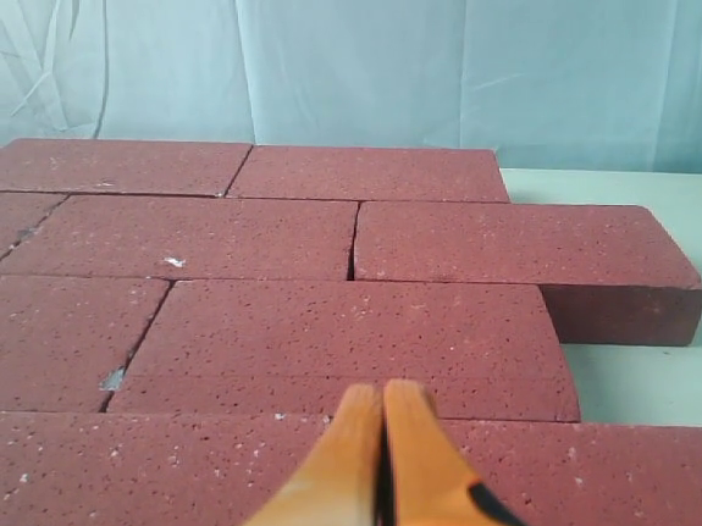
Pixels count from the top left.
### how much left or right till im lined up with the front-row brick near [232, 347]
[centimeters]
left by 8.5

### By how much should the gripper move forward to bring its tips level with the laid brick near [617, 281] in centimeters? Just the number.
26.9

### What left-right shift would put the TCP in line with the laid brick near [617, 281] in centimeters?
right by 15.5

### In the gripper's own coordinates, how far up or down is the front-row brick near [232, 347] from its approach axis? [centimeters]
down by 8.9

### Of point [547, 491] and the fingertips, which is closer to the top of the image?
the fingertips

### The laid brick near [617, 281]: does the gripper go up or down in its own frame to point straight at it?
down

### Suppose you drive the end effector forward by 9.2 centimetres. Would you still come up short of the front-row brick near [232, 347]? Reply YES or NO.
YES

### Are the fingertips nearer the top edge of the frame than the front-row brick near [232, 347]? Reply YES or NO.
NO

